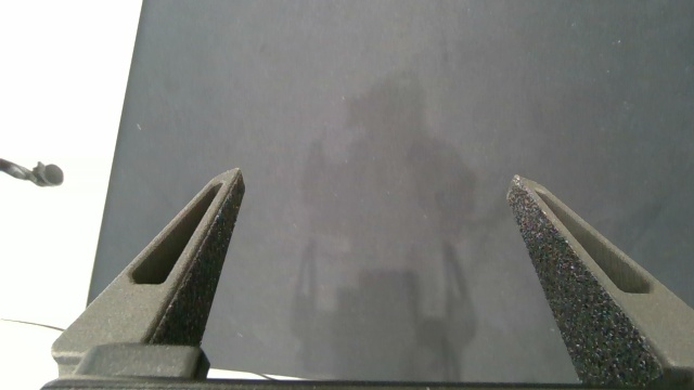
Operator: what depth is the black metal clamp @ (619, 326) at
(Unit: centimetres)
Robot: Depth: 7.3 cm.
